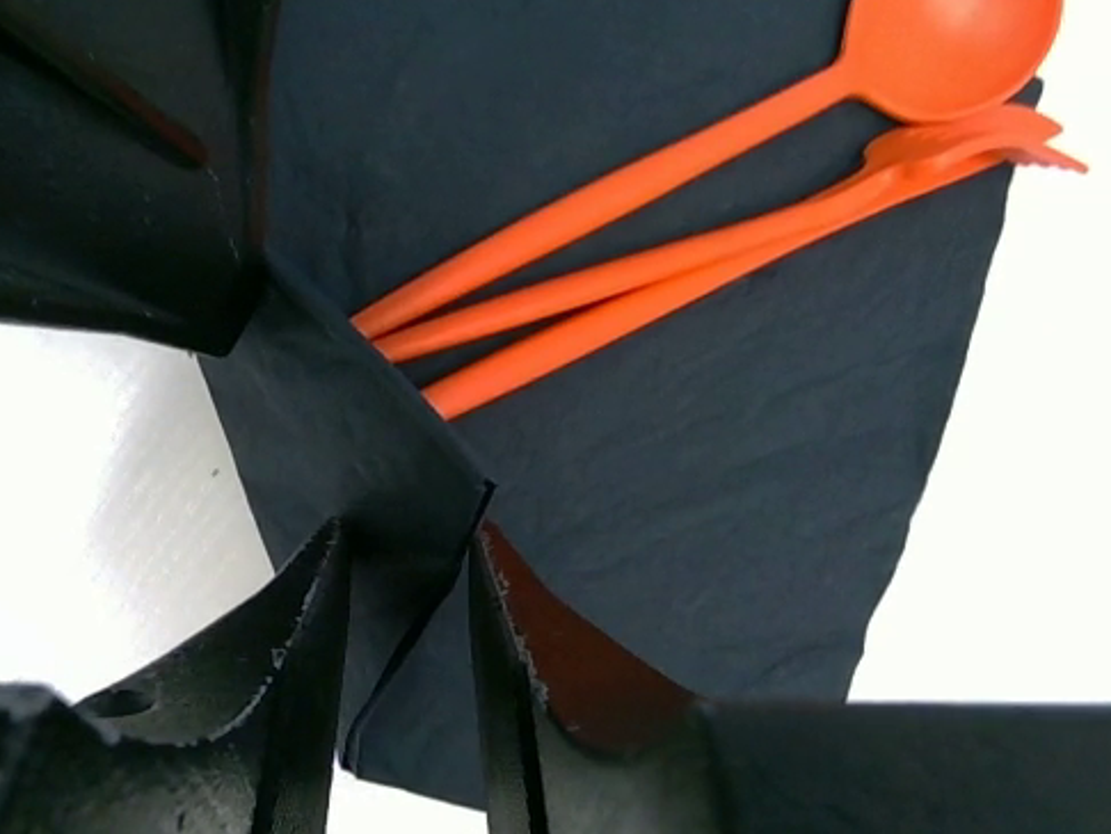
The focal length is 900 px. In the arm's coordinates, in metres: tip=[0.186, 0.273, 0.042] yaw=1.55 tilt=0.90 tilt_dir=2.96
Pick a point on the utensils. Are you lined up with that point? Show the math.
Utensils: pixel (700, 149)
Where the gripper would land if lowered vertically: (407, 547)
Offset right in the image: about 0.066 m
Offset up in the image: about 0.079 m
Image right, in the arm's axes = (cos(yaw), sin(yaw)) = (cos(1.55), sin(1.55)) = (0.021, 1.000)
Image up, in the arm's axes = (-sin(yaw), cos(yaw)) = (-1.000, 0.021)
Move = offset right * image right + offset up * image up = 0.066 * (0.021, 1.000) + 0.079 * (-1.000, 0.021) = (-0.078, 0.068) m
New position = tip + move = (0.186, 0.273) + (-0.078, 0.068) = (0.108, 0.341) m
Distance to move = sqrt((-0.078)^2 + 0.068^2) = 0.103 m
Lined up (within 0.02 m)? 0.103 >= 0.02, so no
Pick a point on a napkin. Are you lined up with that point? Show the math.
Napkin: pixel (718, 462)
Where the gripper would land if lowered vertically: (407, 547)
Offset right in the image: about 0.074 m
Offset up in the image: about 0.014 m
Image right, in the arm's axes = (cos(yaw), sin(yaw)) = (cos(1.55), sin(1.55)) = (0.021, 1.000)
Image up, in the arm's axes = (-sin(yaw), cos(yaw)) = (-1.000, 0.021)
Move = offset right * image right + offset up * image up = 0.074 * (0.021, 1.000) + 0.014 * (-1.000, 0.021) = (-0.012, 0.074) m
New position = tip + move = (0.186, 0.273) + (-0.012, 0.074) = (0.174, 0.347) m
Distance to move = sqrt((-0.012)^2 + 0.074^2) = 0.075 m
Lined up (within 0.02 m)? 0.075 >= 0.02, so no
